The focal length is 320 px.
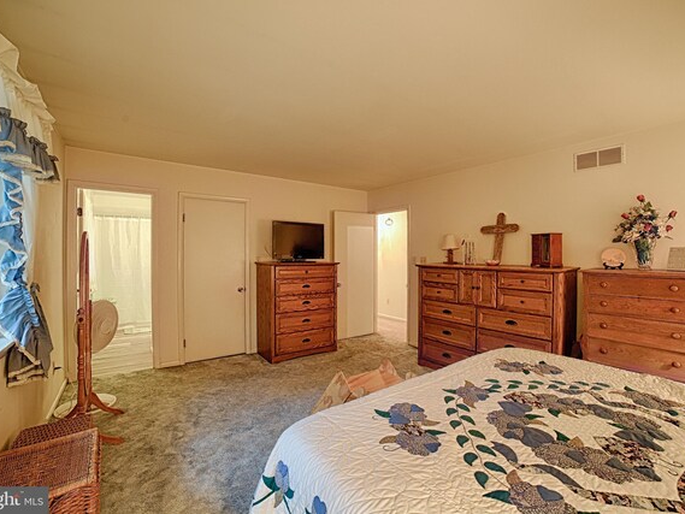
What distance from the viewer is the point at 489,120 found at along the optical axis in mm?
2516

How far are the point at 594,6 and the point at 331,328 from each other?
3.91 metres

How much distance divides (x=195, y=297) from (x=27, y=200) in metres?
2.37

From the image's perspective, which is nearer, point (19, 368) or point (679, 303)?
point (19, 368)

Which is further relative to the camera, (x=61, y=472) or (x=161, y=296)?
(x=161, y=296)

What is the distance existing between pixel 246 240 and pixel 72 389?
91.3 inches

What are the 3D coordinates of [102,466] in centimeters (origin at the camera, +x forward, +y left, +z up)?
(202, 147, -129)

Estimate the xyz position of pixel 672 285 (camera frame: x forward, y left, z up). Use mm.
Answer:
(2159, -2280, -200)

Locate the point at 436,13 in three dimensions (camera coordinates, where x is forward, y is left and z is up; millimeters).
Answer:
(1384, -409, 1056)

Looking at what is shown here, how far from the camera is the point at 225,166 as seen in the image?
13.1 feet

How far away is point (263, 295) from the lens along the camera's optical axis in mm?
4211

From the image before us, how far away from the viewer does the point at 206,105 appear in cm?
231

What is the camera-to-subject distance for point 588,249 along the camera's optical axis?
293 cm

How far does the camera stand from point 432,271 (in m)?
3.71

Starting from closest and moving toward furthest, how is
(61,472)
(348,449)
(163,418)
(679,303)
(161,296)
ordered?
(348,449)
(61,472)
(679,303)
(163,418)
(161,296)

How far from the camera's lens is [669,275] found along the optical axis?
7.06 ft

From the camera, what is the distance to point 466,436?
106cm

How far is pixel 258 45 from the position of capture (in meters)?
1.63

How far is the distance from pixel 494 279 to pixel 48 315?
3.88 metres

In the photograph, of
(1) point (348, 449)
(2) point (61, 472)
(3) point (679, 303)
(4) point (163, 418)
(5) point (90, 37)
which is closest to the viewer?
(1) point (348, 449)

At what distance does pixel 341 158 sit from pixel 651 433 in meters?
3.20

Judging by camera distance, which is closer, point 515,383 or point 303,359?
point 515,383

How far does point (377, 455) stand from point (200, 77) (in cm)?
216
